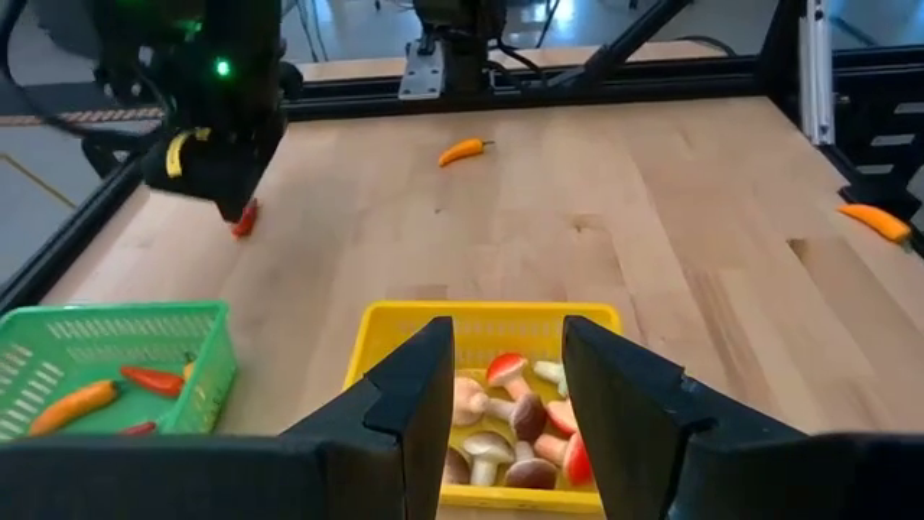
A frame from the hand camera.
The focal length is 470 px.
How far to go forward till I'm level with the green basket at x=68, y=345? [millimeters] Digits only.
187

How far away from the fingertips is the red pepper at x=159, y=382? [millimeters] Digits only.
300

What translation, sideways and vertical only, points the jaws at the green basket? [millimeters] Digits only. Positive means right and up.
(-288, -108)

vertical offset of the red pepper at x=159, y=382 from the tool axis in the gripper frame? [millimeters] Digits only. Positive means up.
-124

